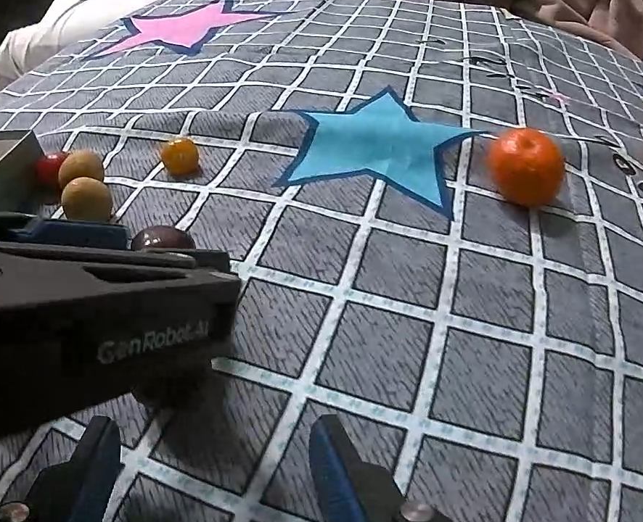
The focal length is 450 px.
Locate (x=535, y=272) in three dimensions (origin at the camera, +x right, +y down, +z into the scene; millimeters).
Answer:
(94, 2, 178)

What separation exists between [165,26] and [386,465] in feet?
1.670

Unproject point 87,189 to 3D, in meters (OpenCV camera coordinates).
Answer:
(-0.107, -0.036, 0.186)

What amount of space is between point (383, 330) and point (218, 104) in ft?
0.662

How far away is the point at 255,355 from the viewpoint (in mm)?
151

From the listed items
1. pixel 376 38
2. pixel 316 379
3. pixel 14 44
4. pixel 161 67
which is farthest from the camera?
pixel 14 44

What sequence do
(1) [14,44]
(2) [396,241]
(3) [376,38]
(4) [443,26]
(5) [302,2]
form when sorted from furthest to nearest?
(1) [14,44] > (5) [302,2] > (4) [443,26] > (3) [376,38] > (2) [396,241]

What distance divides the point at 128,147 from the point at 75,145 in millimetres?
42

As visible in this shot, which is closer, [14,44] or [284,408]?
[284,408]

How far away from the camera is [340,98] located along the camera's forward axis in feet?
0.931

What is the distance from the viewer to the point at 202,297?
0.088 metres

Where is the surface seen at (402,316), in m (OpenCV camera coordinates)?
(0.030, 0.020, 0.163)

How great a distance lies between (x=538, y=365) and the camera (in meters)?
0.148

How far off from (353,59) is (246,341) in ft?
0.869

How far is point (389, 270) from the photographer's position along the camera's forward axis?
7.01 inches

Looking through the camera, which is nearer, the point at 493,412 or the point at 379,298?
the point at 493,412

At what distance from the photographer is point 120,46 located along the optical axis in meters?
0.416

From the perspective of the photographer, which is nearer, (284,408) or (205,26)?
(284,408)

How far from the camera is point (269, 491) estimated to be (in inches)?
4.64

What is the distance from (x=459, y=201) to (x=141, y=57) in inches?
12.81

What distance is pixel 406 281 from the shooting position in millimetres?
174

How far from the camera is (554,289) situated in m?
0.172

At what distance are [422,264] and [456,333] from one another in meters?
0.035
